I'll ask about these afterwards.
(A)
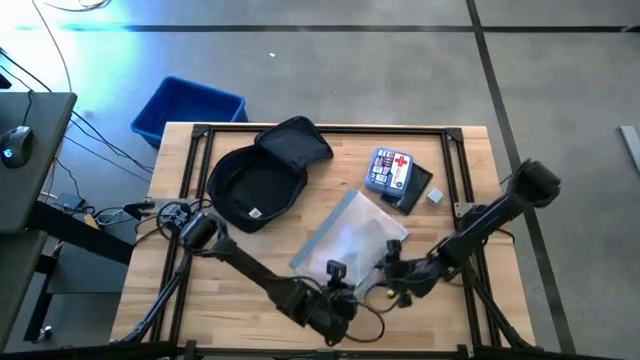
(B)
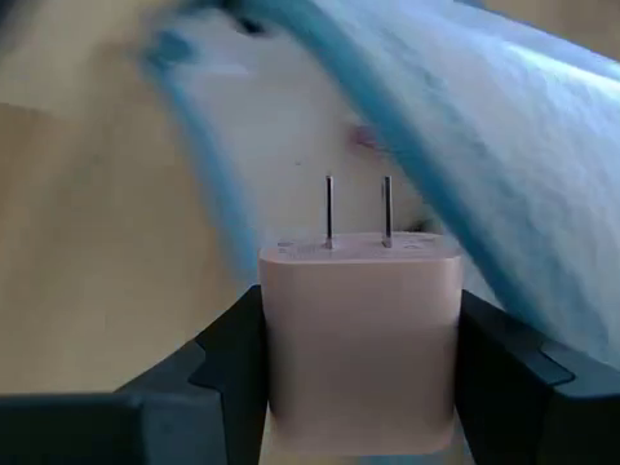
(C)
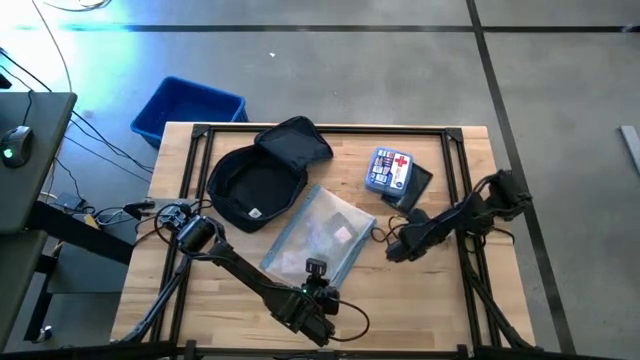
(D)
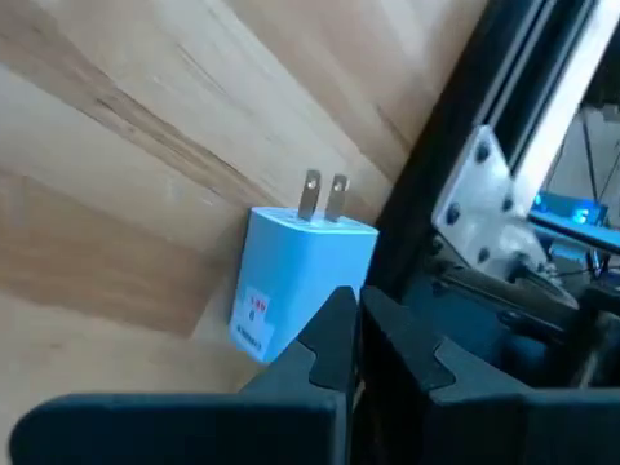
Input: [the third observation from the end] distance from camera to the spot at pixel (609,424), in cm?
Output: 4.8 cm
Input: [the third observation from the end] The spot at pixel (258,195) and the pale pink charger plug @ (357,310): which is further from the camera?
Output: The spot at pixel (258,195)
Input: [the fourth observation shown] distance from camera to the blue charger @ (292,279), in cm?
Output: 12.3 cm
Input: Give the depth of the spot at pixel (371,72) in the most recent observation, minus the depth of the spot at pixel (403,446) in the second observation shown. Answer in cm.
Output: 5.6 cm
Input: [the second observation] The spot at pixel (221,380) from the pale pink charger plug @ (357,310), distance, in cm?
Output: 3.3 cm
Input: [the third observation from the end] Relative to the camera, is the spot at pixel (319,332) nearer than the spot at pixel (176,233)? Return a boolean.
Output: True
